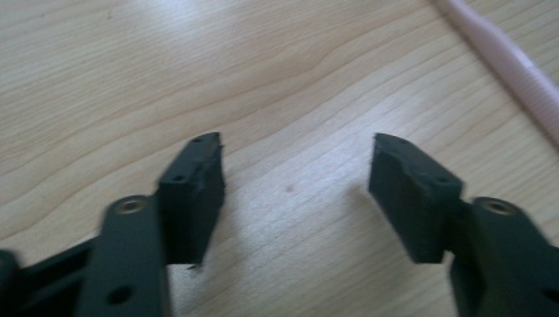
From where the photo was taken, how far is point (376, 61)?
0.14 m

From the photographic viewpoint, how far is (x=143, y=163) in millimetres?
119

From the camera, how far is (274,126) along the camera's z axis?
0.13 m

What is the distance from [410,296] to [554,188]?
0.249 ft

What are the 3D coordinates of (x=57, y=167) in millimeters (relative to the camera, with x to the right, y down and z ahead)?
(-93, 3, 118)

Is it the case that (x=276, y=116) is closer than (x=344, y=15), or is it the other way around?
(x=276, y=116)

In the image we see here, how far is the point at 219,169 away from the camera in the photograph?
0.305ft

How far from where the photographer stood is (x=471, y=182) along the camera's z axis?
0.12 meters

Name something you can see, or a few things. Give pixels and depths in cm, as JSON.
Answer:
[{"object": "toothbrush", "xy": [506, 62], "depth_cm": 14.2}]

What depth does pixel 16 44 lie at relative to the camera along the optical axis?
148 millimetres

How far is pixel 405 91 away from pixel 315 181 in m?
0.06

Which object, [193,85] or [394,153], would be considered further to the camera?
[193,85]

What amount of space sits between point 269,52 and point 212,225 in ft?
0.31

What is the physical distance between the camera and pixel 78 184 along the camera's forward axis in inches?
4.53

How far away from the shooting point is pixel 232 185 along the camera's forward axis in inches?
4.51

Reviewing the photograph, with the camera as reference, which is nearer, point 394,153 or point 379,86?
point 394,153

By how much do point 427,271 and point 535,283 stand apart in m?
0.06

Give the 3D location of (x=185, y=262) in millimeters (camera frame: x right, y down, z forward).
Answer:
(-25, 27, 75)
